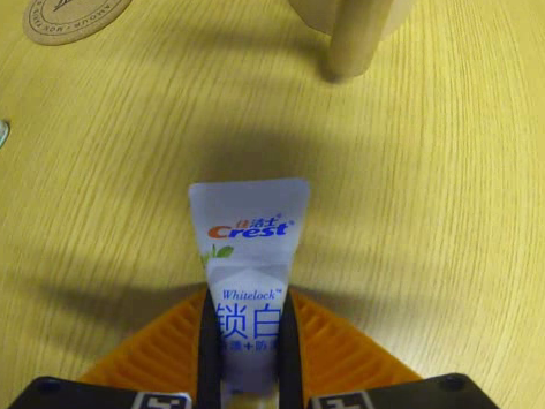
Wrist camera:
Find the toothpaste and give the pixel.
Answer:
column 248, row 251
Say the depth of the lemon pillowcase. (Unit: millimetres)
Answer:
Can't see any lemon pillowcase
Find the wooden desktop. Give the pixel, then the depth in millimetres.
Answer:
column 520, row 171, 167 millimeters
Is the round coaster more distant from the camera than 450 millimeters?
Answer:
No
